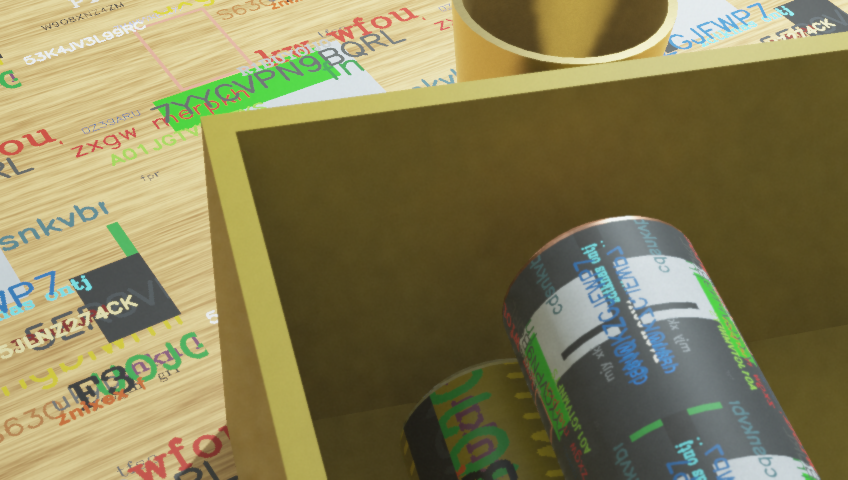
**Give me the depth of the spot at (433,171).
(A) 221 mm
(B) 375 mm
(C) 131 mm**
B

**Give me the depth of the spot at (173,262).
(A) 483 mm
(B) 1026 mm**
A

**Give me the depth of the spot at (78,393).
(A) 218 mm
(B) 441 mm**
B

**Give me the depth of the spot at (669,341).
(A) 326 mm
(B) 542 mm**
A

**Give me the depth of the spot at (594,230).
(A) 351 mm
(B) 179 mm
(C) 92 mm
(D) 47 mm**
A

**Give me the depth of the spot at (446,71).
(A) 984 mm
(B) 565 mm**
B

